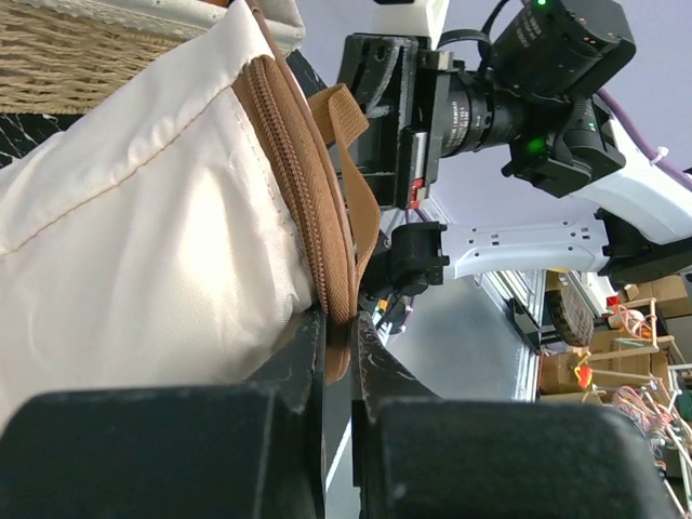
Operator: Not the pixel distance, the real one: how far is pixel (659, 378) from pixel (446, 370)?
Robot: 313.0 cm
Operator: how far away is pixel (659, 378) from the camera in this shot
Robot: 299.2 cm
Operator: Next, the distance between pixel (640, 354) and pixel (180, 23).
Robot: 376.3 cm
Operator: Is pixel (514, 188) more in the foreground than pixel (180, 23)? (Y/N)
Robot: N
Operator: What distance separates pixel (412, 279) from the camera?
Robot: 54.6 cm
